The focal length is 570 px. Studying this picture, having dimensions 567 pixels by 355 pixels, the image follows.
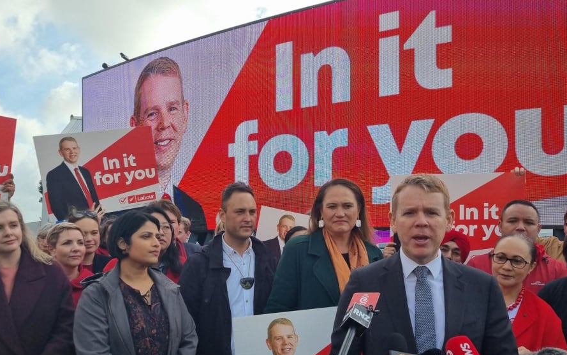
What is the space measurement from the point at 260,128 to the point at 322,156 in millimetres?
1971

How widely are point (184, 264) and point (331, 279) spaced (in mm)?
1096

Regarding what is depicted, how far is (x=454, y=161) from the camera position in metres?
10.2

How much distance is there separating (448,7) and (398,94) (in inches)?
70.7

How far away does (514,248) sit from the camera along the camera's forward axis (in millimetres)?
3386

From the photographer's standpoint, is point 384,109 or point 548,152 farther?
point 384,109

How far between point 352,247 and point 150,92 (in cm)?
1366

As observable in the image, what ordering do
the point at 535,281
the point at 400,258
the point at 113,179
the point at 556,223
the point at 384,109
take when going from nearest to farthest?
1. the point at 400,258
2. the point at 535,281
3. the point at 113,179
4. the point at 556,223
5. the point at 384,109

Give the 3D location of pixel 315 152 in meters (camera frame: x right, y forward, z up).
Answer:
(0.68, 12.17, 0.52)

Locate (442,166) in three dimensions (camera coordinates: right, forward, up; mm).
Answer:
(2875, 10343, 189)

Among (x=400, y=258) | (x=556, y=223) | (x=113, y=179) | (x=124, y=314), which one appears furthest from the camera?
(x=556, y=223)

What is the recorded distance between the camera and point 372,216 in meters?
10.9

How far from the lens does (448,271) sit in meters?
2.08

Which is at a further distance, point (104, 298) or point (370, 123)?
point (370, 123)

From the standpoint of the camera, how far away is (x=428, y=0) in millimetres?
10708

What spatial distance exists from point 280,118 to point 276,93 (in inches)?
23.5

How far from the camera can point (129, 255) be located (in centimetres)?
326

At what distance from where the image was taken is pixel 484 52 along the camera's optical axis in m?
10.2

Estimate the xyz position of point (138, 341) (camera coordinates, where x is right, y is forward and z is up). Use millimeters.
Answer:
(-788, 3048, -886)

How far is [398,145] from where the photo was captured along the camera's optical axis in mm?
10888

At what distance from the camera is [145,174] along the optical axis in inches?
268

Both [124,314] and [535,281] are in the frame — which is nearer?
[124,314]

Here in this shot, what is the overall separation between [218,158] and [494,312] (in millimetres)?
12339
